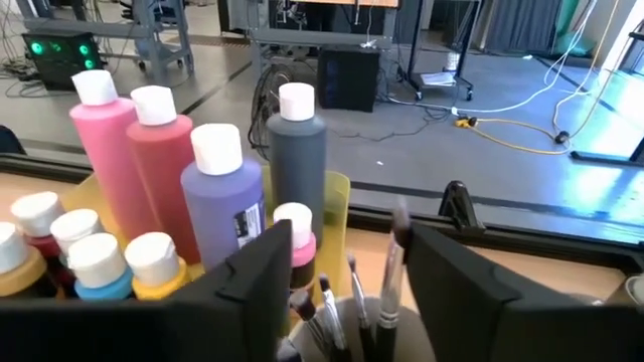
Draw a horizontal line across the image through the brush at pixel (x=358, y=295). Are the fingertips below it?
no
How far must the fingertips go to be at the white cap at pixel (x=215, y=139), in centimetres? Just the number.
11.3
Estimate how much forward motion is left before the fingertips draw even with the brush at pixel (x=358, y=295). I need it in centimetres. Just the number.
3.3
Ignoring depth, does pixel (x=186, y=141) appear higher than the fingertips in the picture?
yes
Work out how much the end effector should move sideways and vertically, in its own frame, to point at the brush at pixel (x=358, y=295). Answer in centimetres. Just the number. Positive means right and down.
0.8, 5.3
